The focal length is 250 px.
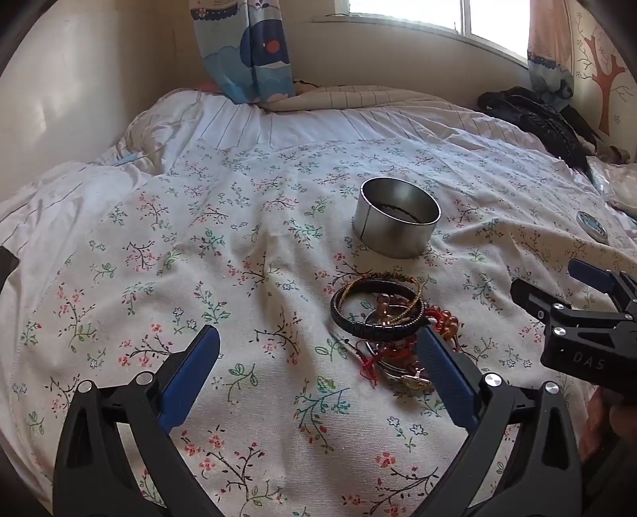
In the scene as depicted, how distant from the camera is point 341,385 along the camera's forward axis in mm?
142

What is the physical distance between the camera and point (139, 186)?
1.059ft

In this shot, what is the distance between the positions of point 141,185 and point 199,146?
0.24 metres

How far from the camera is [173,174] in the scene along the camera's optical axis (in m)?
0.42

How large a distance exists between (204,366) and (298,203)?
0.28 metres

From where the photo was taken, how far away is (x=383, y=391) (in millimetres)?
152

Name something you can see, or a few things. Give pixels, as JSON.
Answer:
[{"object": "open tin", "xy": [396, 217]}, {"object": "tangled bracelets", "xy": [382, 314]}]

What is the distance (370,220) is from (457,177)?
9.80 inches

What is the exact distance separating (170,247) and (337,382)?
0.857 feet

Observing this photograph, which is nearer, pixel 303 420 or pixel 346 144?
pixel 303 420

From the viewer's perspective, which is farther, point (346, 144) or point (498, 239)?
point (346, 144)

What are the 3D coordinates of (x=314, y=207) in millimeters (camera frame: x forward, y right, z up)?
(324, -3, 69)

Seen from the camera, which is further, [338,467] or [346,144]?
[346,144]

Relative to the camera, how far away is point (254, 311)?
0.23 m

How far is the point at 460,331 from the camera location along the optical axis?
190 millimetres

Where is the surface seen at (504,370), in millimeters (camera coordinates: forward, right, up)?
(146, 159, -94)

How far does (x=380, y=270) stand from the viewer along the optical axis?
0.25 meters

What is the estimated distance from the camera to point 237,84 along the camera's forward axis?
0.70 m
